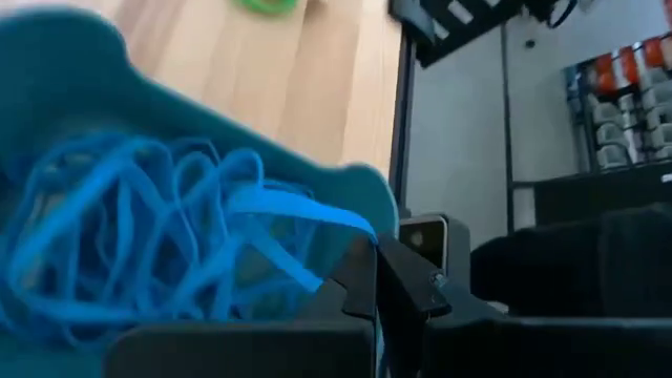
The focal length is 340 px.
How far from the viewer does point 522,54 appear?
2.514 metres

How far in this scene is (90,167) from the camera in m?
0.128

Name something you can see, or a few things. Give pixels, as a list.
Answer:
- blue rubber band (305, 214)

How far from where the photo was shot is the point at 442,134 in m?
1.677

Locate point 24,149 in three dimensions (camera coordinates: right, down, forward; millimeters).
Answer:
(-114, -16, 122)

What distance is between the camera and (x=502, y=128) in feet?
6.806

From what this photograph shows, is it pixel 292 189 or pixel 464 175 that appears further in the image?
pixel 464 175

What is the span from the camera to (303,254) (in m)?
0.184

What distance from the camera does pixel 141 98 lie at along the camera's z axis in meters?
0.131

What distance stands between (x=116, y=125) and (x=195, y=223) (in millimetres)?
51

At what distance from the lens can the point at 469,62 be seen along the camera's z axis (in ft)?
6.577

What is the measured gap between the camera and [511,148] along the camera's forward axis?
2094mm

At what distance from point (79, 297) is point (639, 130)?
3396 millimetres

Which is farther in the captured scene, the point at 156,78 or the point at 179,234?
the point at 156,78

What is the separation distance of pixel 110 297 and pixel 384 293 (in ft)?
0.320

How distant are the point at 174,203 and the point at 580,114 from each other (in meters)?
3.453

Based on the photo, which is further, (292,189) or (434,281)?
(292,189)

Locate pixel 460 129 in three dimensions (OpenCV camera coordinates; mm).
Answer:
(640, -331, 1787)
